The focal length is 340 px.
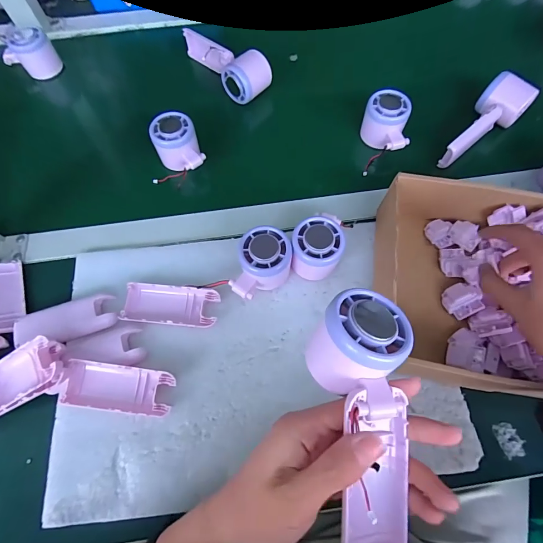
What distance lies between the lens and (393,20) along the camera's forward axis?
2.522 ft

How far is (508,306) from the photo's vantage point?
0.944ft

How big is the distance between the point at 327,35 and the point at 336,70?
0.080m

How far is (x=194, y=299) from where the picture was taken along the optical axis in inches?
14.93

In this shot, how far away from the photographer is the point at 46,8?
2.048 feet

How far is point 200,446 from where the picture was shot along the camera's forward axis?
12.94 inches

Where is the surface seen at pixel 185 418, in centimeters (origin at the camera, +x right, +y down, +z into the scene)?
(-8.5, 14.5, 33.8)

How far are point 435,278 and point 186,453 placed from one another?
323mm

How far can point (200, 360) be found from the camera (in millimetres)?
357

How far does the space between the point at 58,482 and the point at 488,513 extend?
0.504m

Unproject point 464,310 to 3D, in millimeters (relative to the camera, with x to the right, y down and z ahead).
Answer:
(208, 42, 369)

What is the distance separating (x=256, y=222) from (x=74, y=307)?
0.753 ft

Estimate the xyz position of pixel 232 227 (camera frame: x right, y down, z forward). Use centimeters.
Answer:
(-5.1, -5.8, 44.6)

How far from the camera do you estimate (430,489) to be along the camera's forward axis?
0.202m

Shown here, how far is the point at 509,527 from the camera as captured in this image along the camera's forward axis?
16.97 inches

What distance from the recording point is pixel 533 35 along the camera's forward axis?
72.6cm

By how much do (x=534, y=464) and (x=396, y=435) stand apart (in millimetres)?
219

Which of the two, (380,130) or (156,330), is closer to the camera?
(156,330)

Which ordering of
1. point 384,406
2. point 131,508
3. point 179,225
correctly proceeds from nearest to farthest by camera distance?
point 384,406 < point 131,508 < point 179,225

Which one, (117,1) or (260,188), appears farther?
(260,188)

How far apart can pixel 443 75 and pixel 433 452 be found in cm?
82.2

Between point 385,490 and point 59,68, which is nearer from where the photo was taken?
point 385,490

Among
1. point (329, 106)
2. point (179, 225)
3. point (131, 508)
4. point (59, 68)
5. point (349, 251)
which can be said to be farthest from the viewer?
point (329, 106)
